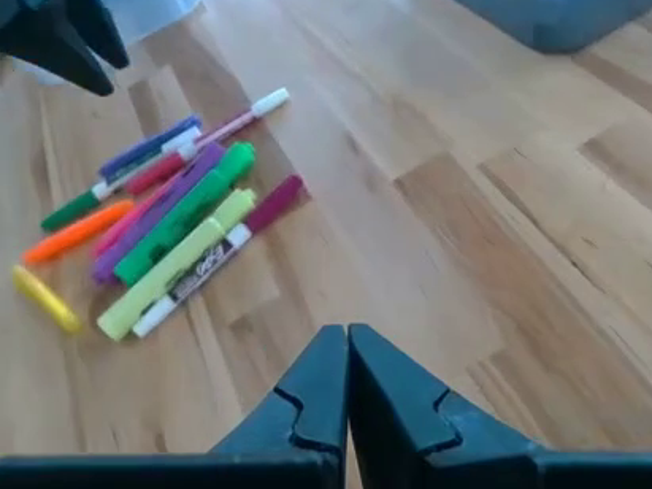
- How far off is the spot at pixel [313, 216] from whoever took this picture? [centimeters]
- 31.3cm
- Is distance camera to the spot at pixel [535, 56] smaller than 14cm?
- No
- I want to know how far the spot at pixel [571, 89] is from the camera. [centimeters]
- 30.9cm
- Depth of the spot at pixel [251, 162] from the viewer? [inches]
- 13.6in
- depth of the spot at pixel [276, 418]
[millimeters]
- 65mm
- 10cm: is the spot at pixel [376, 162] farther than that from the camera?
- Yes
